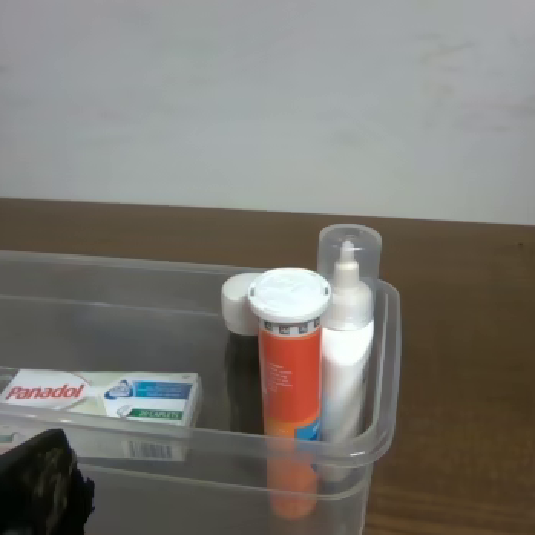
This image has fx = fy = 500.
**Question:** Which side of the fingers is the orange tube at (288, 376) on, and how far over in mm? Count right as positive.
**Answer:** -10

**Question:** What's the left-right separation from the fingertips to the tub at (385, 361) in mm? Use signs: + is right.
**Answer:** +34

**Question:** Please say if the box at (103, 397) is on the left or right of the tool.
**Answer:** left

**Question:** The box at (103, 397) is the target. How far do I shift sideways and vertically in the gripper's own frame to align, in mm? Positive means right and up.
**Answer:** -128, -122

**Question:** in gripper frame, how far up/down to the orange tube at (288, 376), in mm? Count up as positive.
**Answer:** -57

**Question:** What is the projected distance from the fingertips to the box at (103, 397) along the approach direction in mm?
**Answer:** 170

